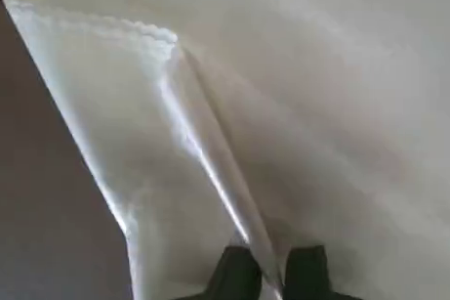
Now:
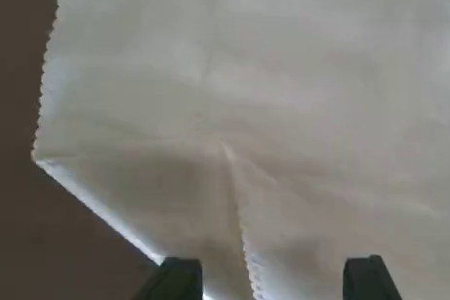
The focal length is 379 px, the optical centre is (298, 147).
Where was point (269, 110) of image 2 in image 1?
[321, 43]
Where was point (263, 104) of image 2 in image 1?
[316, 30]
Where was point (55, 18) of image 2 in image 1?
out of view
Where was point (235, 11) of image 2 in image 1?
out of view
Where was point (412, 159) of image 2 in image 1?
out of view
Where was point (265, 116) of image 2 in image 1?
[313, 48]
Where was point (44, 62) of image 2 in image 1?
out of view
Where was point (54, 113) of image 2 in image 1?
out of view
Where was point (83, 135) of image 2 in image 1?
out of view
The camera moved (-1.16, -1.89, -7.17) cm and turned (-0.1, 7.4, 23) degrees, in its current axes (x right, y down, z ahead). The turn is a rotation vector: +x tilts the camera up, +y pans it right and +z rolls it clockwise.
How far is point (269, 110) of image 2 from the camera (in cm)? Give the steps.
Match in image 1: (321, 43)
Lens distortion: small
With the camera's turn undone = (321, 43) rotated by (0.1, -7.4, -23) degrees = (230, 51)
Parallax in y = 51 − 110 = -59 px
Pixels from centre = 51 − 147 = -96 px
Depth = (focal length × move down − pixels from centre × move ahead) ÷ parallax = (379 × (-1.89) − (-96) × (-7.17)) ÷ (-59) = (-716.31 − 688.32) ÷ (-59) = -1404.63 ÷ (-59) = 23.8 cm
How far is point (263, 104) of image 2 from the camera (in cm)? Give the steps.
Match in image 1: (316, 30)
Lens distortion: small
With the camera's turn undone = (316, 30) rotated by (0.1, -7.4, -23) degrees = (220, 40)
Parallax in y = 40 − 104 = -64 px
Pixels from centre = 40 − 147 = -107 px
Depth = (focal length × move down − pixels from centre × move ahead) ÷ parallax = (379 × (-1.89) − (-107) × (-7.17)) ÷ (-64) = (-716.31 − 767.19) ÷ (-64) = -1483.5 ÷ (-64) = 23.2 cm
